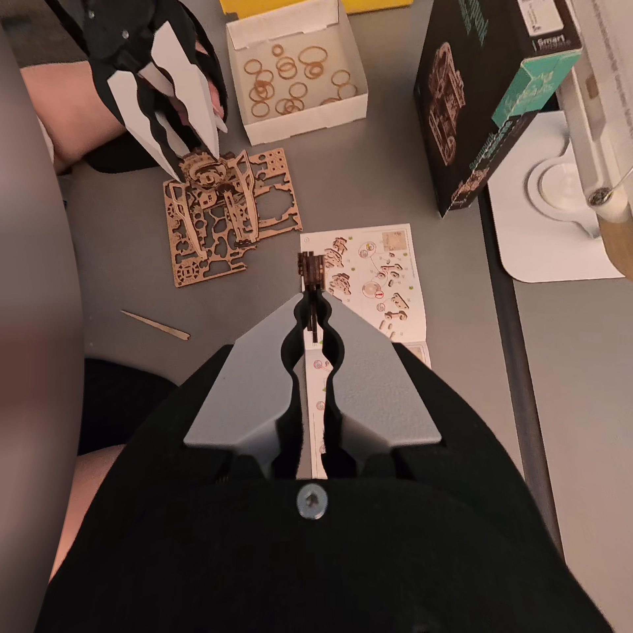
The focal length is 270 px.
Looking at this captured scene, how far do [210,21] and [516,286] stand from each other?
2.021ft

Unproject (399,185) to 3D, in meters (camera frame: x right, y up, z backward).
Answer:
(0.109, 0.171, -0.348)

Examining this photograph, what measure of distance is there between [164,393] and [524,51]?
0.428 metres

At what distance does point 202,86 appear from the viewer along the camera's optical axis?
200 mm

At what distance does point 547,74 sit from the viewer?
180 millimetres

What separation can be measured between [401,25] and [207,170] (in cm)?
42.0

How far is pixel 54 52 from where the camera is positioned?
4.828ft

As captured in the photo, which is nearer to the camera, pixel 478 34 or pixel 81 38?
pixel 478 34

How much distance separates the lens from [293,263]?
34.1 centimetres

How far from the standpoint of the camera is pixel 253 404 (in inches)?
2.89

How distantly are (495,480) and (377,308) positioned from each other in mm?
260

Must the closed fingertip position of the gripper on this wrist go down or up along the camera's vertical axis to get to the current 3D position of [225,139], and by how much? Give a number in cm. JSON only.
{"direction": "up", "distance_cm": 24.6}

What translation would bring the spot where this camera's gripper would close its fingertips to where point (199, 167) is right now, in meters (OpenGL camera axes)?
(-0.096, 0.111, -0.069)

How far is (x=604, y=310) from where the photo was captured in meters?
0.296

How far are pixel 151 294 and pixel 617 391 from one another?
0.551 m

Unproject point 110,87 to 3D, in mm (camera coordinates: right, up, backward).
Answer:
(-168, 187, -217)

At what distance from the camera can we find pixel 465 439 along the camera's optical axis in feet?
0.213

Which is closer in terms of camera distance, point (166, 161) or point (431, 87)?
point (166, 161)

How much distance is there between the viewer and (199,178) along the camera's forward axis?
0.227m

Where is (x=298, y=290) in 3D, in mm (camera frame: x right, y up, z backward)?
(-23, 33, -334)

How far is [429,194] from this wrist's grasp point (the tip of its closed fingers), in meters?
0.278

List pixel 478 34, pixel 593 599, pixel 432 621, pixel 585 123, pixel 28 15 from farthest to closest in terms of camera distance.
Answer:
pixel 28 15 > pixel 593 599 > pixel 478 34 > pixel 585 123 > pixel 432 621

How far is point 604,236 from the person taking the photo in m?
0.192

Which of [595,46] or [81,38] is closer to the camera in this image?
[595,46]

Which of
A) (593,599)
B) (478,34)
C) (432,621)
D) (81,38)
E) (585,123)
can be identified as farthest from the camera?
(81,38)

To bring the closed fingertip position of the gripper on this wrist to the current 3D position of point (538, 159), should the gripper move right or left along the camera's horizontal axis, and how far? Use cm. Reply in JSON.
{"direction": "right", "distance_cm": 27.9}

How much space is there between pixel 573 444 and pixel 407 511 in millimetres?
349
